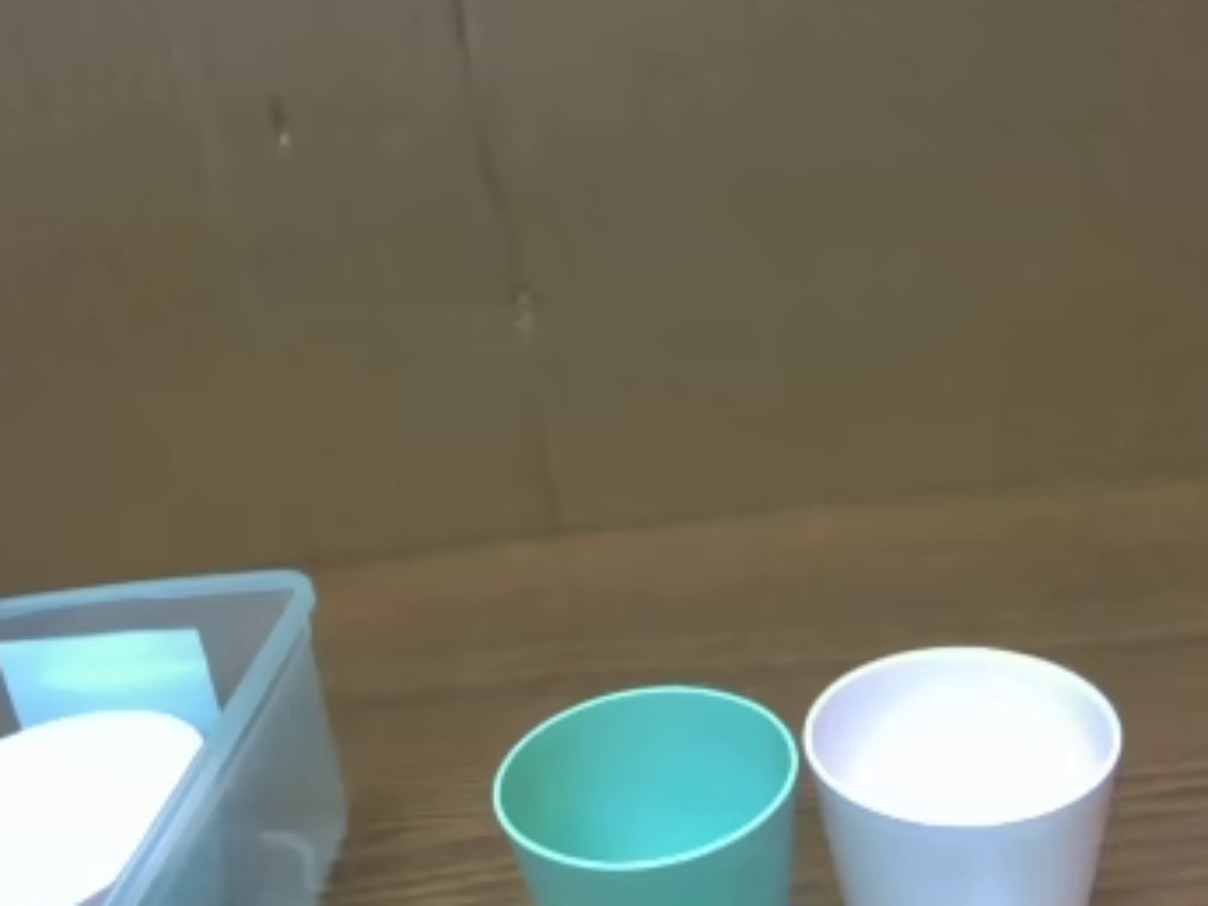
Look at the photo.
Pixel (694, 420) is 5.8 cm above the tabletop.
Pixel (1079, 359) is 6.5 cm above the tabletop.
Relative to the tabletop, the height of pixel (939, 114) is 19.2 cm.
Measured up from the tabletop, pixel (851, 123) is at 19.4 cm.
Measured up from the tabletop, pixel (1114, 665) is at 0.0 cm.
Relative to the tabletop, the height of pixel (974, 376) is 6.3 cm.
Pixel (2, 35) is 29.6 cm above the tabletop.
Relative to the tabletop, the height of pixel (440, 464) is 5.0 cm.
